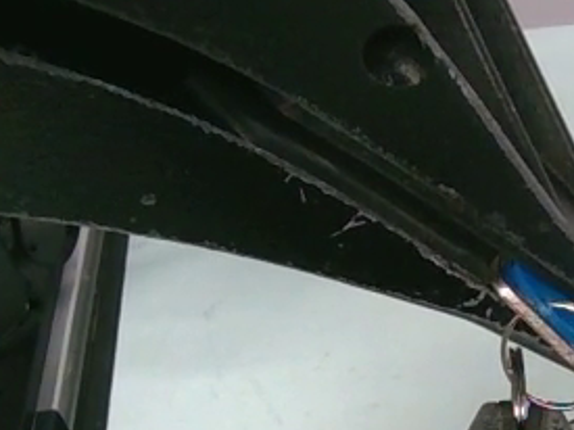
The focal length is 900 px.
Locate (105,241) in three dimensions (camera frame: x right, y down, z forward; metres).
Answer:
(-0.099, 0.017, 0.558)

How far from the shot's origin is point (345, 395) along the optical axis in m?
0.438

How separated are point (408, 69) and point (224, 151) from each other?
25 mm

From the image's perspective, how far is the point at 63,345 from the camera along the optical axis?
0.491 meters

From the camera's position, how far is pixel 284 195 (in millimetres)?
123

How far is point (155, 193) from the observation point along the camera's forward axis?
118mm

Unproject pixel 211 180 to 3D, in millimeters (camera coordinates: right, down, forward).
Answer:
(-9, -4, 119)

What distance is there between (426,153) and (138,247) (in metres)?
0.438

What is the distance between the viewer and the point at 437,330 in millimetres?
457

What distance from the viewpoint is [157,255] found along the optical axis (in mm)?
537

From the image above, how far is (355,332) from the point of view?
1.529 feet

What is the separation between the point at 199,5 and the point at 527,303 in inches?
2.49

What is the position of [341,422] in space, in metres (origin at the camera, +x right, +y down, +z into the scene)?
(0.025, 0.098, 0.426)

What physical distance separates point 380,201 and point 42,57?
0.045 meters

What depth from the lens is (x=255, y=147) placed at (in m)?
0.117

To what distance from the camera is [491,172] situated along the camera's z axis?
4.84 inches
